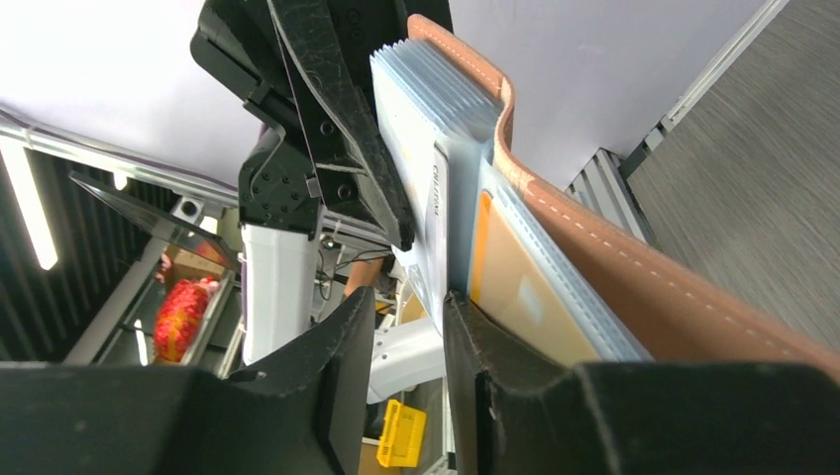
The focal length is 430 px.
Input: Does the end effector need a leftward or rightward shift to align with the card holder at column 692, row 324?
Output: Right
